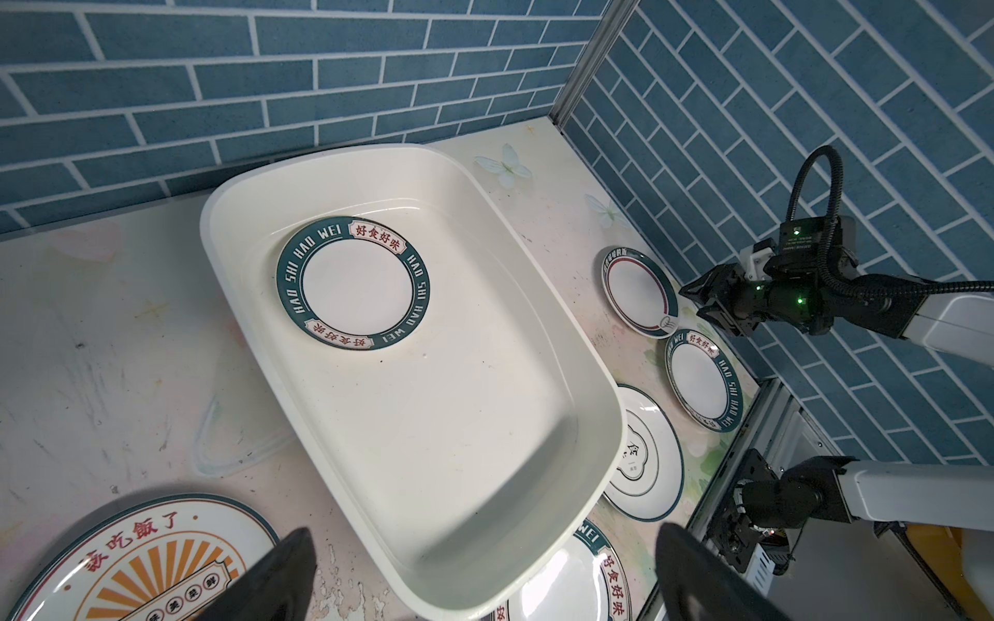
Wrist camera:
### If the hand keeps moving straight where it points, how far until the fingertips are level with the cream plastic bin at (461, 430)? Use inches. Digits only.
11

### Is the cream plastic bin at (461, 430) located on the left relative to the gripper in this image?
yes

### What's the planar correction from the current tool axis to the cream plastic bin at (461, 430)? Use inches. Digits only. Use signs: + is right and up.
(-1, -8)

